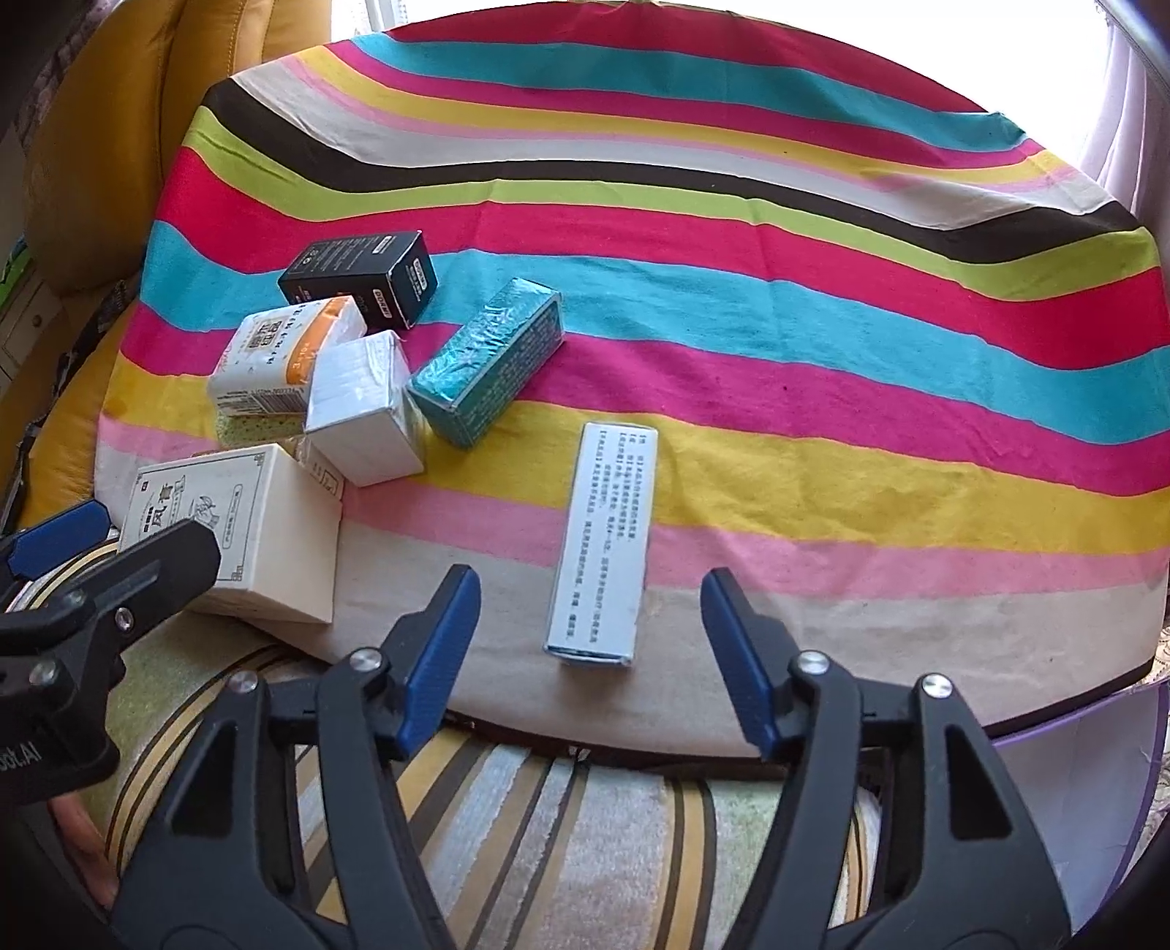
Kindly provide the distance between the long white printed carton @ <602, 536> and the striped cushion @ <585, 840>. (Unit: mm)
92 mm
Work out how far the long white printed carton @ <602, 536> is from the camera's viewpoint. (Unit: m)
0.124 m
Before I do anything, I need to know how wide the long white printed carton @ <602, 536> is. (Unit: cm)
2.3 cm
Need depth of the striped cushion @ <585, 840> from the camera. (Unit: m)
0.092 m
